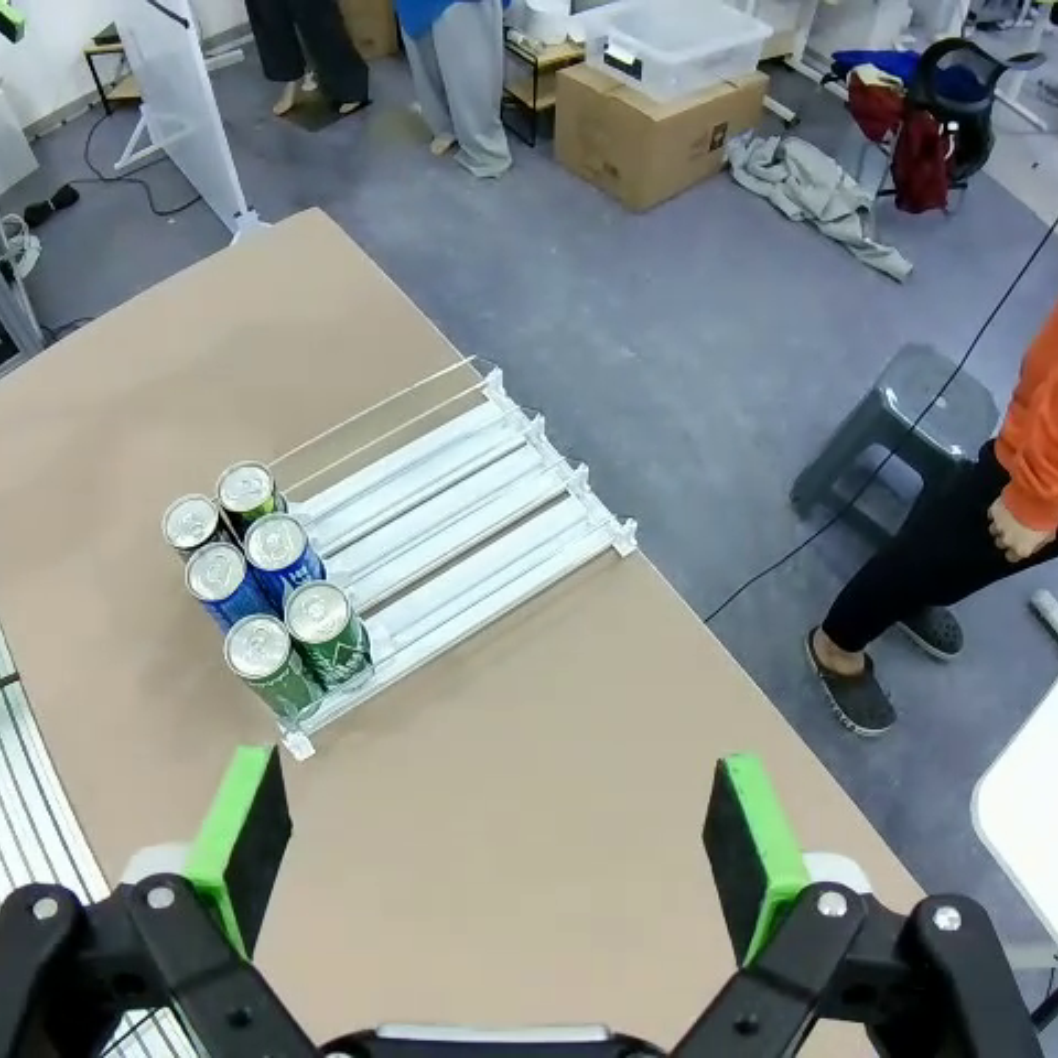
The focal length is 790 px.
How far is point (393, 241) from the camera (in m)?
2.23
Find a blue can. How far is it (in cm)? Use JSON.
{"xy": [281, 556], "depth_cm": 61.5}
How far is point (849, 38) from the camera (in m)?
2.51
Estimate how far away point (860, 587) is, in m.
1.36
